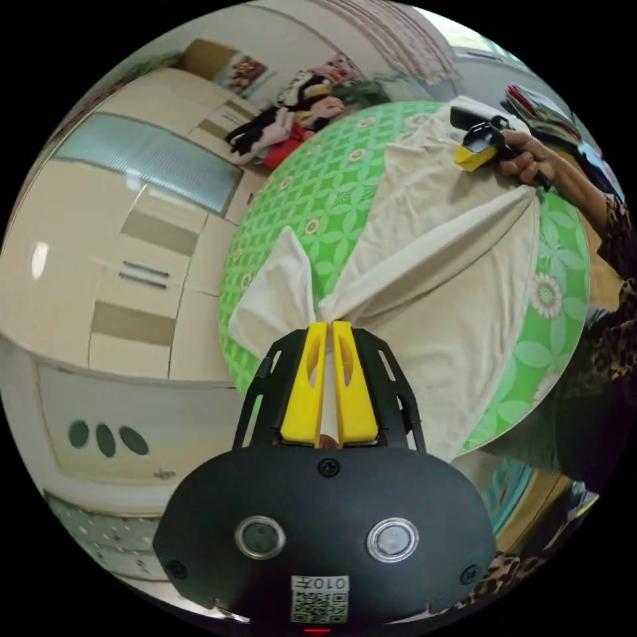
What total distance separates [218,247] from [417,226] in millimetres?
1143

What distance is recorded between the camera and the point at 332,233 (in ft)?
1.439

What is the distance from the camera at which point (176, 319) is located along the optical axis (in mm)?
849

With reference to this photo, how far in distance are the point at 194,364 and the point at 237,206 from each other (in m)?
1.085

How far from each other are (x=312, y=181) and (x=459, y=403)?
2.465 ft

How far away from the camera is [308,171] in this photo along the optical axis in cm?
58.5

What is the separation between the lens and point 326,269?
427mm

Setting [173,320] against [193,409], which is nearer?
[173,320]

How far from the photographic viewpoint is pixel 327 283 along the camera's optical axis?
41.8cm

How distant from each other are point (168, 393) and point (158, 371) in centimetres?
81.2

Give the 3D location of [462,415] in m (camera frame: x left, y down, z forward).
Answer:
(-0.215, 0.136, 0.213)

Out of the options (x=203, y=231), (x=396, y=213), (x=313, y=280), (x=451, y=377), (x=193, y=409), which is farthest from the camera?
(x=193, y=409)

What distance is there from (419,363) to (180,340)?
111.8 cm

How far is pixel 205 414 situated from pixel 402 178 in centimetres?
218.4

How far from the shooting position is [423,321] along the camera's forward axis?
25.9cm

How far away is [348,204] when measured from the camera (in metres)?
0.428

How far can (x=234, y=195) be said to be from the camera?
1.051 meters

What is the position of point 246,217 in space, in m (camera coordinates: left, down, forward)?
(0.392, -0.569, 0.844)

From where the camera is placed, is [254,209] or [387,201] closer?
[387,201]

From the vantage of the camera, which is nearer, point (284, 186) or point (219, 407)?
point (284, 186)

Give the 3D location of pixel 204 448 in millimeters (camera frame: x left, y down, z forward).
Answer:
(1197, 1275, 1448)

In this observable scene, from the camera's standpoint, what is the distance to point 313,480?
4.3 cm

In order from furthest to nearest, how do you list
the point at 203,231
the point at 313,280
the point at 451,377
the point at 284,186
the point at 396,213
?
1. the point at 203,231
2. the point at 284,186
3. the point at 313,280
4. the point at 396,213
5. the point at 451,377
